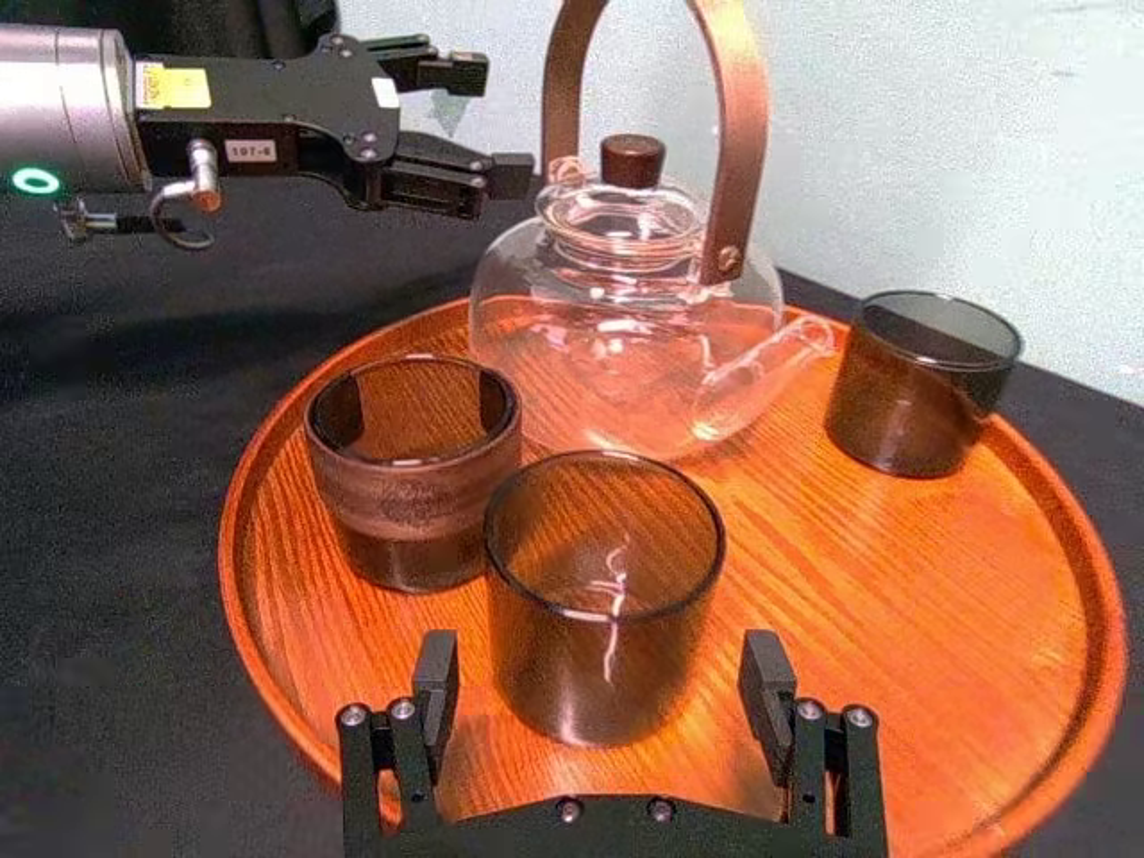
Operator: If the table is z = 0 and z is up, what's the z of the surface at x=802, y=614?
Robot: 0.0 inches
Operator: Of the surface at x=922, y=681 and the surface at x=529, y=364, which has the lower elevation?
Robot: The surface at x=922, y=681
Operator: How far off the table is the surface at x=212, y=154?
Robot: 4.8 inches
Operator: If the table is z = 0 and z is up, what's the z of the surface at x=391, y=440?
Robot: 1.3 inches
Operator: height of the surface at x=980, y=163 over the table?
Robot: 3.7 inches
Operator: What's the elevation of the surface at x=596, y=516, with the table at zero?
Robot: 1.5 inches
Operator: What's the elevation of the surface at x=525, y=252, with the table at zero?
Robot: 3.2 inches
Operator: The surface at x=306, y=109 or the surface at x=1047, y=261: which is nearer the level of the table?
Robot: The surface at x=1047, y=261
